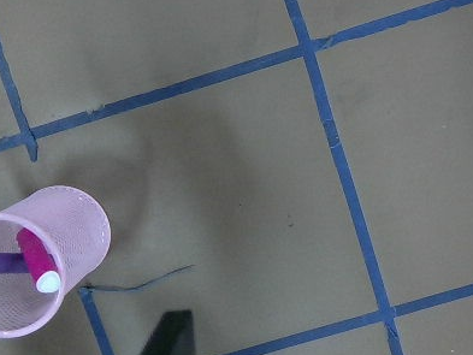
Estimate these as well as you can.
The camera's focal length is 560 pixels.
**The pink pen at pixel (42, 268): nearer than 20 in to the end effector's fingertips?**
Yes

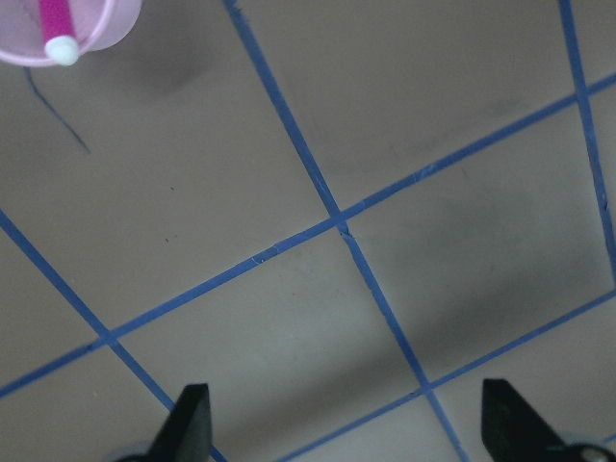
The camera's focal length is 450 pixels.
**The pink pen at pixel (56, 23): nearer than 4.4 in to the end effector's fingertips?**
No

